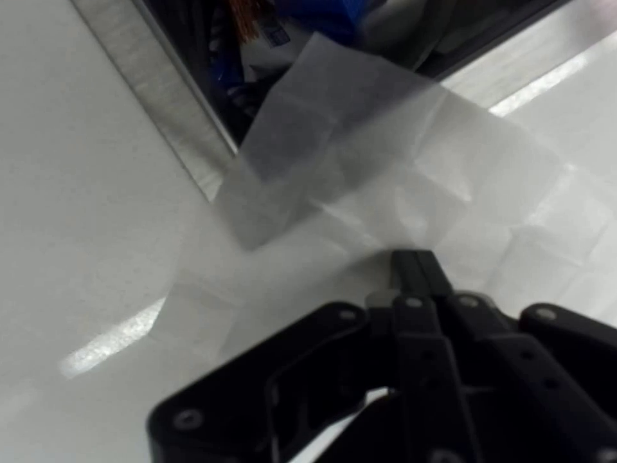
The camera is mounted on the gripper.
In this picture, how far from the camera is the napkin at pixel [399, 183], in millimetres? The camera is 158 mm from the napkin at pixel [399, 183].
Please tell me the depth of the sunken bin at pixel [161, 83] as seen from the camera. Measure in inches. About 6.1 in from the camera.
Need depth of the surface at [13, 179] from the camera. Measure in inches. Roughly 6.3 in from the viewpoint.
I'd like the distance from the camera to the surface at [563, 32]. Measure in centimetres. Estimated at 15.6 cm.
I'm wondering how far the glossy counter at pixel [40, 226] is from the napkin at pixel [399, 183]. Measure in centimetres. My estimate is 12.3 cm.
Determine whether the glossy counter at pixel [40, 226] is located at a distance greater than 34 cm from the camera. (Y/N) N
